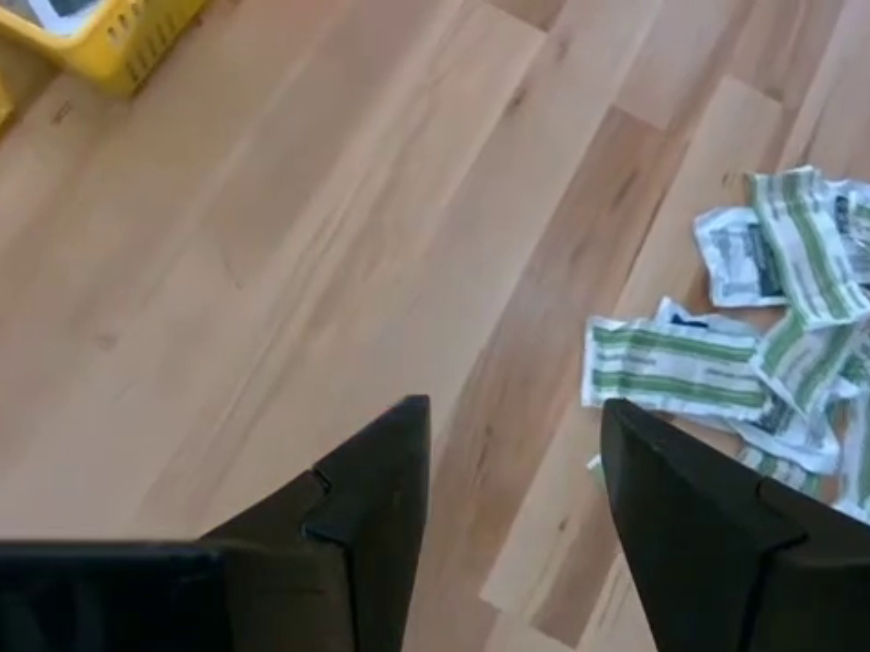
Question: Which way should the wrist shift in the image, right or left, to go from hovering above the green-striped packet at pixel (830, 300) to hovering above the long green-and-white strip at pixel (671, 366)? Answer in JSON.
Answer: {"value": "left"}

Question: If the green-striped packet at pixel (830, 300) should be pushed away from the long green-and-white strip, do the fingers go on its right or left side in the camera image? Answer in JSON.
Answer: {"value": "left"}

